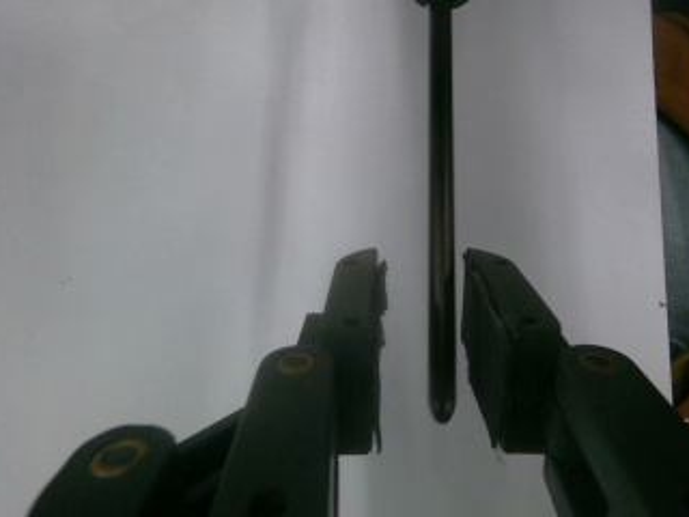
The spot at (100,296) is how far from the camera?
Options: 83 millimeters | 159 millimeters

159 millimeters

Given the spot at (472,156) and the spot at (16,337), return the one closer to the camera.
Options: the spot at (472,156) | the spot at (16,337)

the spot at (16,337)

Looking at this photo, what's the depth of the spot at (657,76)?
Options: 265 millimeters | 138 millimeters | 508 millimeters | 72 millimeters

265 millimeters

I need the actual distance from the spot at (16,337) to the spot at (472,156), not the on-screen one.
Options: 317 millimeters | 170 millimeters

170 millimeters

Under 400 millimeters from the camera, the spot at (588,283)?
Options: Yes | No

Yes

